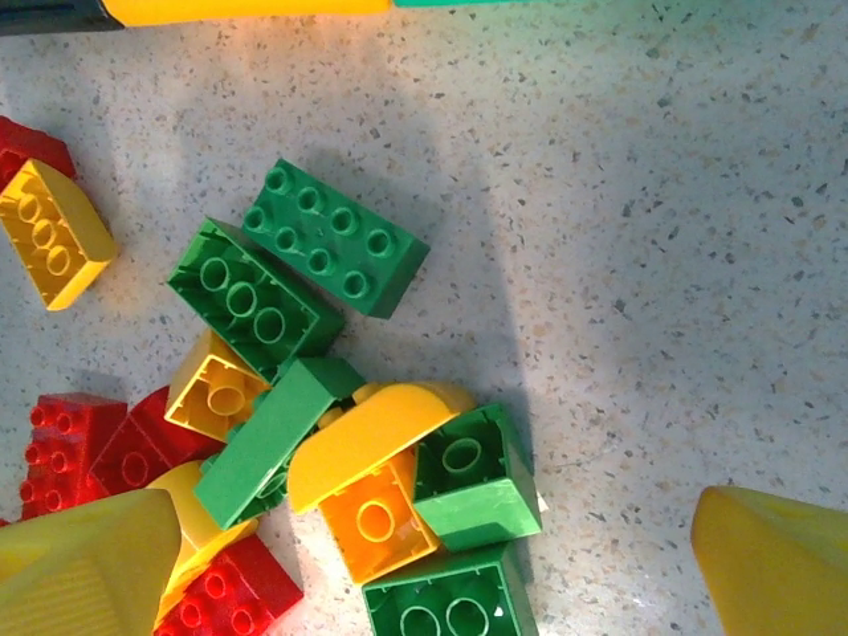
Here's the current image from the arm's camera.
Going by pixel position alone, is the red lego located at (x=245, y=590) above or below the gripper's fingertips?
Below.
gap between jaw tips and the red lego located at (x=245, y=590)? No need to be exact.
About 0.13 meters.
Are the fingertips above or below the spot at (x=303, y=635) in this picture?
Above.
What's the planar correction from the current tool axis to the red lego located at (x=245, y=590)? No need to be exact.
Left 0.07 meters, down 0.10 meters.
